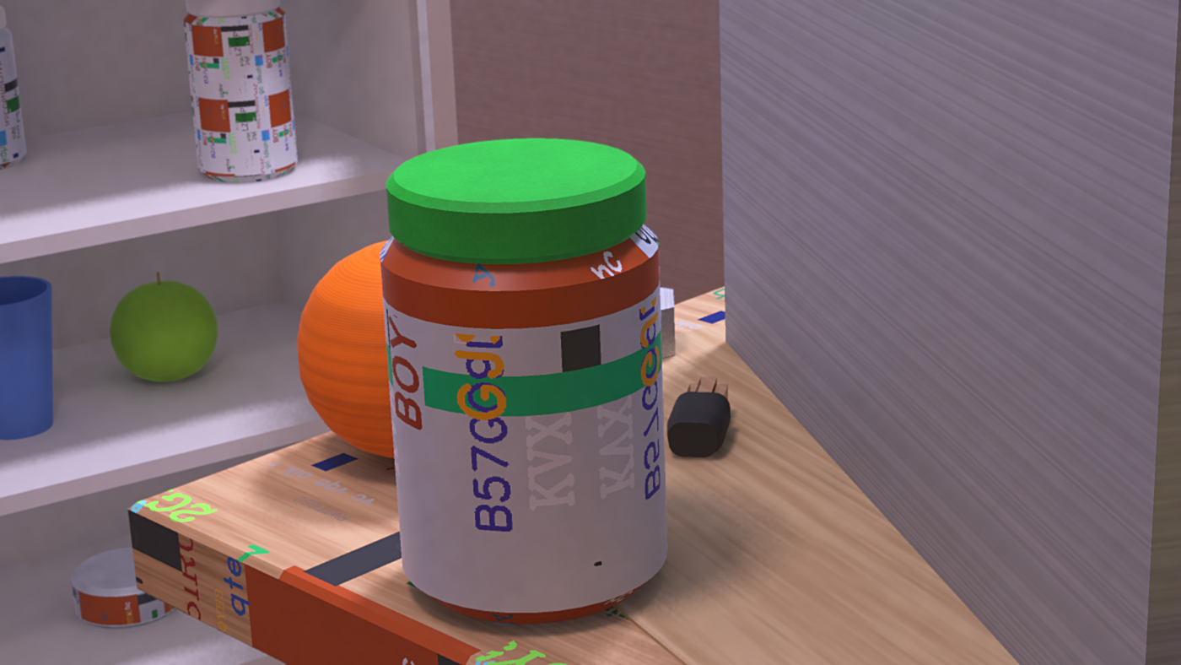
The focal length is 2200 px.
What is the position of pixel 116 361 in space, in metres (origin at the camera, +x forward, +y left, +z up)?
(1.795, 0.386, -0.024)

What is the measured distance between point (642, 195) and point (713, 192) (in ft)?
12.22

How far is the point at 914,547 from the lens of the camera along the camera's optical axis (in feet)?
1.90

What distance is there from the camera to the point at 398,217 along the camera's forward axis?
0.53m

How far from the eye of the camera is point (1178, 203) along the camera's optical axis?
0.42 m

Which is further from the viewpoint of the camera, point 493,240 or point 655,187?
point 655,187

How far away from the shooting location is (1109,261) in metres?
0.45

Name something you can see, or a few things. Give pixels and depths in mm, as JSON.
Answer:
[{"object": "plug", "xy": [699, 419], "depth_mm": 639}]

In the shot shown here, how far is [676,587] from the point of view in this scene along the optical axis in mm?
563

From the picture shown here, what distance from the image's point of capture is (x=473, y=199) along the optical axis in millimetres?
513

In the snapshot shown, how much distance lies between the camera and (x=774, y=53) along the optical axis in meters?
0.65

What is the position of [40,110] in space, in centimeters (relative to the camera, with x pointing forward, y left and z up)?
(176.9, 44.2, 17.8)

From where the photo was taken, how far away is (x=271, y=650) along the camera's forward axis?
595mm

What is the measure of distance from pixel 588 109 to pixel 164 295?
3265 mm

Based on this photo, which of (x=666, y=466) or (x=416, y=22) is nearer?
(x=666, y=466)

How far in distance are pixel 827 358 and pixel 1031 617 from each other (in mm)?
143

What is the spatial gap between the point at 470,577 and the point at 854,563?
0.10 m

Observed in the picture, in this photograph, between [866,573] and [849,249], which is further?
[849,249]
